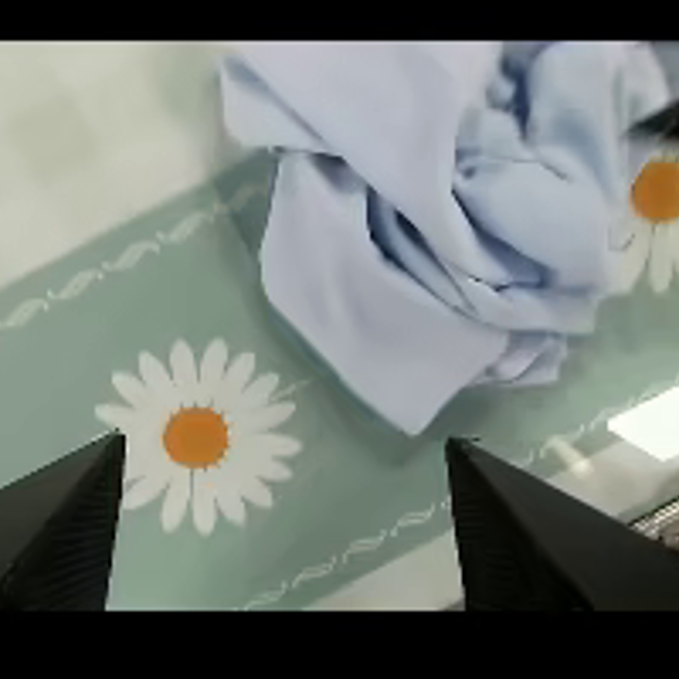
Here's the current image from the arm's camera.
proximity winner the surface at (656, 324) vs the surface at (266, 66): the surface at (266, 66)
lens-to-surface at (653, 273) distance: 0.502 m
the surface at (639, 368) depth (from camera): 0.511 m
the surface at (303, 473) distance to camera: 0.485 m
the surface at (405, 120) observed depth: 0.437 m
sensor-to-surface at (164, 215) distance: 0.449 m
line length the surface at (266, 66) to the surface at (164, 215): 0.098 m
